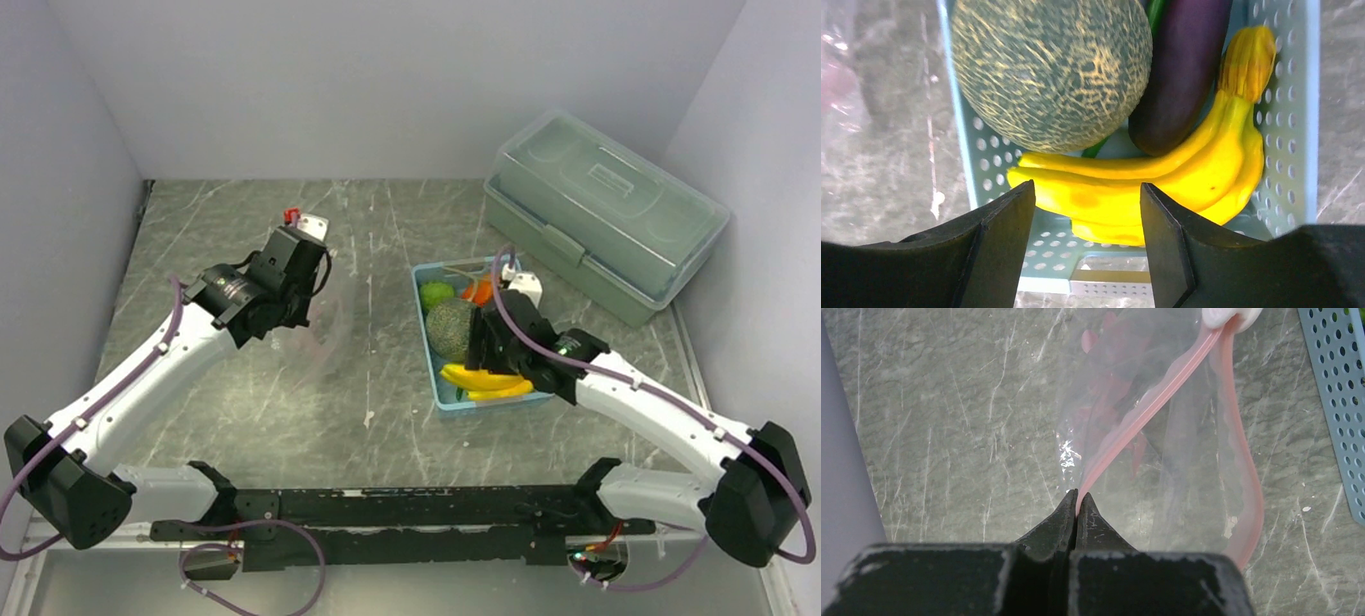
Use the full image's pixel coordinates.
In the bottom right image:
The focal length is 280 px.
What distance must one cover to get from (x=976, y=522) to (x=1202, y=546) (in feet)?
1.019

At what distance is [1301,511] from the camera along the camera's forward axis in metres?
0.312

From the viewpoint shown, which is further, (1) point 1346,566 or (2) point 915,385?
(2) point 915,385

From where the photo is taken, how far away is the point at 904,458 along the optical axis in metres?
0.408

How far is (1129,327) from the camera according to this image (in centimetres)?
31.6

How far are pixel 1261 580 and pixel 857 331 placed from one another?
2.088 ft

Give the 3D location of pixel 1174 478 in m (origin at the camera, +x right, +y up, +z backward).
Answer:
(0.100, -0.018, -0.334)

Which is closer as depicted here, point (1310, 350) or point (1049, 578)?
point (1049, 578)

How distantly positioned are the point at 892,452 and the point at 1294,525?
0.549 metres

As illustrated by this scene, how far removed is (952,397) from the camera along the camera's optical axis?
37.7 centimetres

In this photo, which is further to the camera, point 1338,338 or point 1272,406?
point 1272,406

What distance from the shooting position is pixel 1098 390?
0.332 m

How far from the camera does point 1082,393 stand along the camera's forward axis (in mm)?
338

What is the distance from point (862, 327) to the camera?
1.276 ft

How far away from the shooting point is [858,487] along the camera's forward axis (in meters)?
0.424

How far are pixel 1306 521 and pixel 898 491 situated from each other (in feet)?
1.807

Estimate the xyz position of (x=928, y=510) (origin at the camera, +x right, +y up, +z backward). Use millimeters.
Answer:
(-246, -70, -413)
